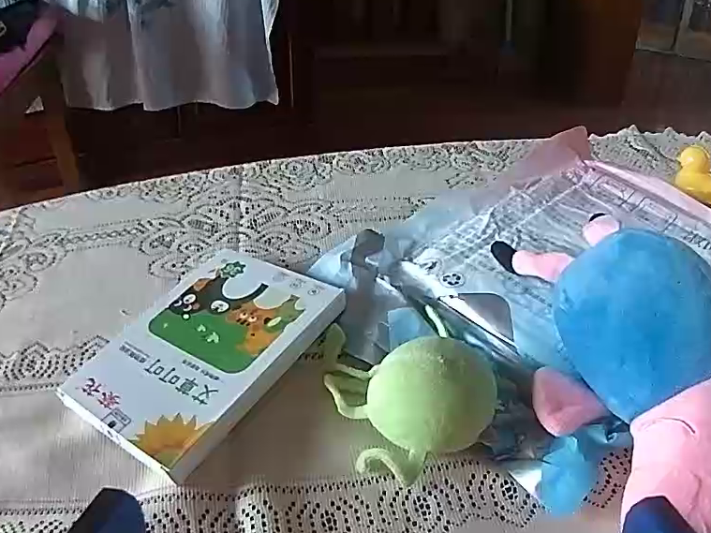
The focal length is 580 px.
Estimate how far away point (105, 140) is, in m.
1.277
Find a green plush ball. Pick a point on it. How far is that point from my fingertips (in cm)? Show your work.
Where the fingertips would meet: at (377, 482), depth ~ 13.1 cm
Green plush ball: at (433, 392), depth ~ 28.8 cm
Ahead = object depth - fingertip depth = 28.8 - 13.1 = 15.7 cm
Right of the fingertips ~ 2.8 cm
Down from the fingertips ~ -0.4 cm
Distance = sqrt(ahead**2 + right**2 + down**2) = sqrt(15.7**2 + 2.8**2 + (-0.4)**2) = 16.0 cm
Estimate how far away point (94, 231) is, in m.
0.445
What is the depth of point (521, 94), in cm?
188.7
